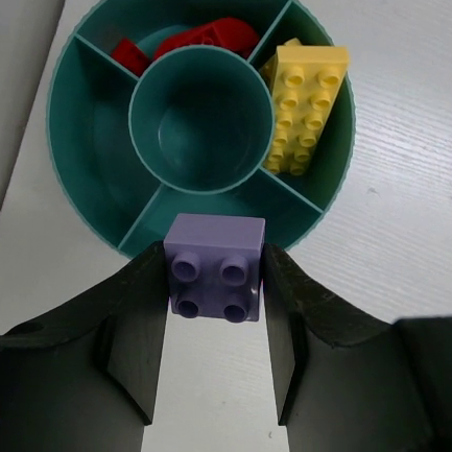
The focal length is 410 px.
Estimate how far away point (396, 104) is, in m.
0.293
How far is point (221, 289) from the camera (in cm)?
13.6
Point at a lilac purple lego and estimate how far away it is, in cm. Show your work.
Location: (212, 251)
Edges: (208, 317), (215, 215)
Size in pixels = sqrt((215 - 208)^2 + (317 - 215)^2) = 102 px
Actual size: about 3.5 cm
Distance from the camera = focal length * actual size / size in pixels = 410 * 3.5 / 102 = 14.1 cm
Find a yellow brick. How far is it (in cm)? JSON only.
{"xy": [307, 73], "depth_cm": 18.2}
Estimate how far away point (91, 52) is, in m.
0.200
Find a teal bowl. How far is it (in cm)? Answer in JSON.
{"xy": [193, 165], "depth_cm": 26.6}
